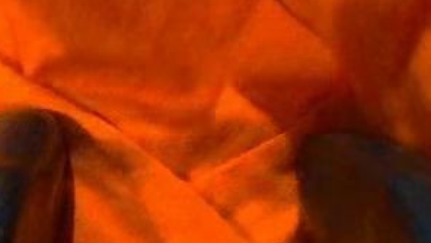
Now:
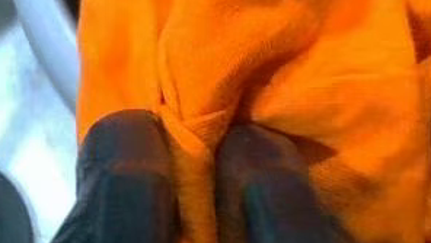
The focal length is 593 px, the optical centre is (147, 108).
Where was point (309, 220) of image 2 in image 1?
on the gripper
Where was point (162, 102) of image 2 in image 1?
moved
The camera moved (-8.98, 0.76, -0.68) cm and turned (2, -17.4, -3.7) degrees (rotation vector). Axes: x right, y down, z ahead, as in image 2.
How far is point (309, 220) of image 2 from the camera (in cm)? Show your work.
Same point in image 1: it moves with the camera, so can't triangulate
Depth ≈ 6.7 cm
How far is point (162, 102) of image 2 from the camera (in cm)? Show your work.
Same point in image 1: it moved, so can't triangulate
Depth ≈ 9.3 cm
